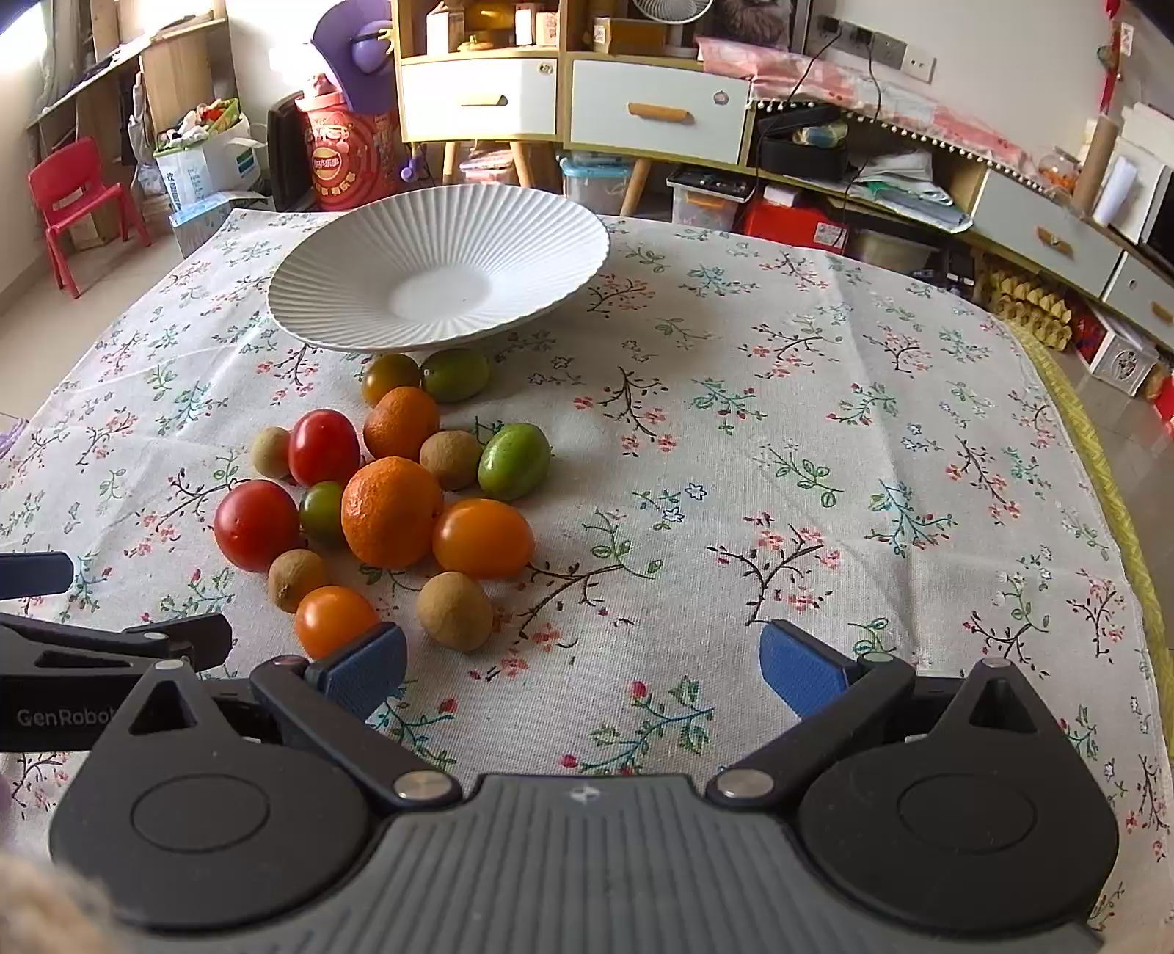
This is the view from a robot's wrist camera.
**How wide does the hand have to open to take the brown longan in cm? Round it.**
Maybe 3 cm.

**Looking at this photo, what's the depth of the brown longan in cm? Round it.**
The depth is 18 cm.

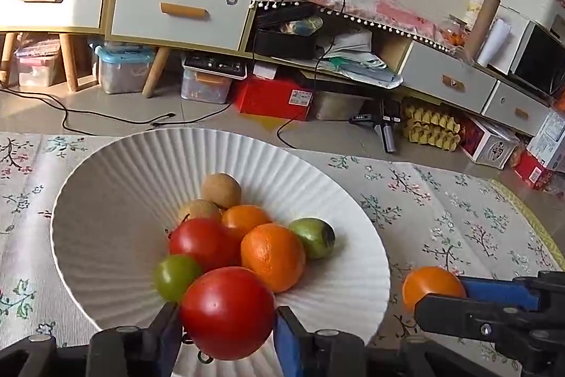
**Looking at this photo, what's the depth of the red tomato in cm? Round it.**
The depth is 13 cm.

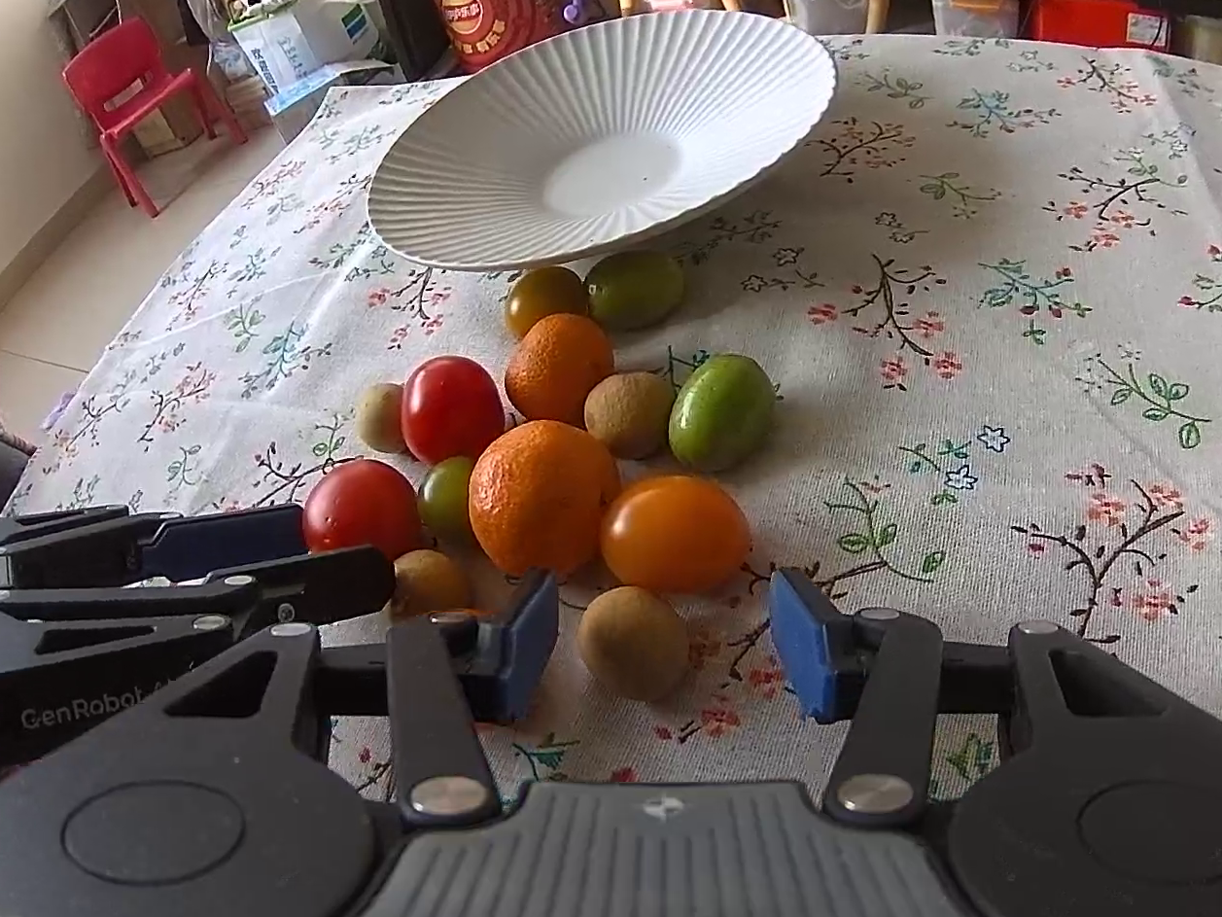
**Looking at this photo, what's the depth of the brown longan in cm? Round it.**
The depth is 16 cm.

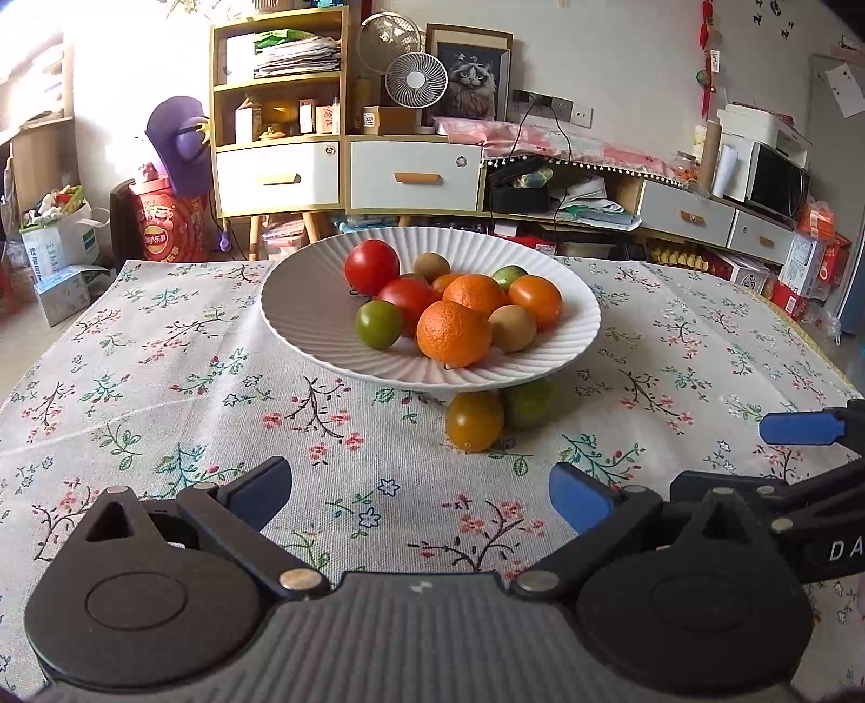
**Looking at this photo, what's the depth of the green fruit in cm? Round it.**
The depth is 19 cm.

